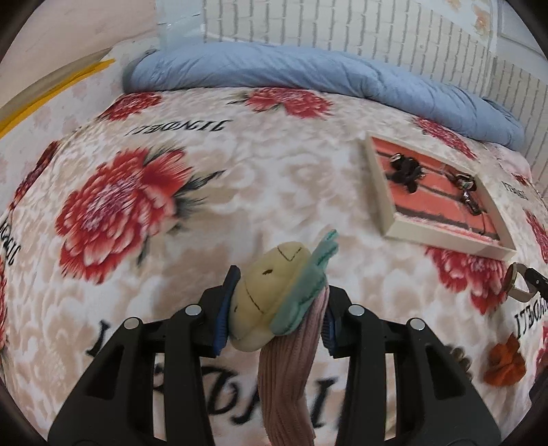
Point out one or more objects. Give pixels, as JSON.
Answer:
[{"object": "orange scrunchie", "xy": [504, 360]}, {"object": "plush hair tie", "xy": [267, 302]}]

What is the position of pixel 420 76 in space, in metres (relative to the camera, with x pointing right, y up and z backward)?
(0.673, 0.653, -0.632)

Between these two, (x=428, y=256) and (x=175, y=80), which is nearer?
(x=428, y=256)

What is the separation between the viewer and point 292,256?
3.67 inches

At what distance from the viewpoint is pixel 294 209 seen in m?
0.256

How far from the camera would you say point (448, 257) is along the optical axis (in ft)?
0.719

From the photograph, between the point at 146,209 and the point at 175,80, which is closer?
the point at 146,209

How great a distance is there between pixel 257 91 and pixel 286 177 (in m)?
0.457

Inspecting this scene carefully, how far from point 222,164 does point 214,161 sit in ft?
0.054

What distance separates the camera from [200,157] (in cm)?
32.1

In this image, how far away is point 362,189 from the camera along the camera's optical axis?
0.291m

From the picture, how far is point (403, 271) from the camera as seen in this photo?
20.7cm

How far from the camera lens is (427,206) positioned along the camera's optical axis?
278 mm

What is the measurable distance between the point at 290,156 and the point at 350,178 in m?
0.100

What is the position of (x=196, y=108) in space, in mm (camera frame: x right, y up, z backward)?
(-209, 295, -486)

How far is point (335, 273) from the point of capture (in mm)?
202

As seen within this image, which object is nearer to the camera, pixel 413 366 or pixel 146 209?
pixel 413 366

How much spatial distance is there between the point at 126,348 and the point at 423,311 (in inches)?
10.08
